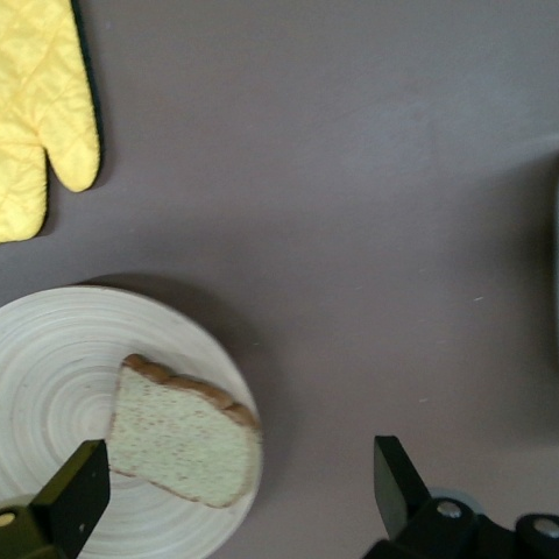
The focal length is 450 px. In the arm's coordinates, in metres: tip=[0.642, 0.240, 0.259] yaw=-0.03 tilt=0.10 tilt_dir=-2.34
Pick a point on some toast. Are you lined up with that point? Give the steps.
Toast: at (182, 434)
Spot straight below the gripper: (276, 292)
Error right in the image ≈ -0.082 m
Error up in the image ≈ -0.121 m
Image right, in the arm's axes = (cos(yaw), sin(yaw)) = (cos(-0.03), sin(-0.03)) = (1.000, -0.030)
Image up, in the arm's axes = (-sin(yaw), cos(yaw)) = (0.030, 1.000)
Move = error right * image right + error up * image up = -0.082 * (1.000, -0.030) + (-0.121) * (0.030, 1.000) = (-0.086, -0.119) m
Goal = tip + move = (0.642, 0.240) + (-0.086, -0.119) = (0.556, 0.121) m
Length of the move = sqrt((-0.086)^2 + (-0.119)^2) = 0.147 m
Lined up (within 0.02 m)? 0.147 >= 0.02, so no
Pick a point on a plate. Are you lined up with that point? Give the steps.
Plate: at (26, 386)
Spot straight below the gripper: (276, 292)
Error right in the image ≈ -0.236 m
Error up in the image ≈ -0.086 m
Image right, in the arm's axes = (cos(yaw), sin(yaw)) = (cos(-0.03), sin(-0.03)) = (1.000, -0.030)
Image up, in the arm's axes = (-sin(yaw), cos(yaw)) = (0.030, 1.000)
Move = error right * image right + error up * image up = -0.236 * (1.000, -0.030) + (-0.086) * (0.030, 1.000) = (-0.239, -0.079) m
Goal = tip + move = (0.642, 0.240) + (-0.239, -0.079) = (0.403, 0.161) m
Length of the move = sqrt((-0.239)^2 + (-0.079)^2) = 0.252 m
Lined up (within 0.02 m)? 0.252 >= 0.02, so no
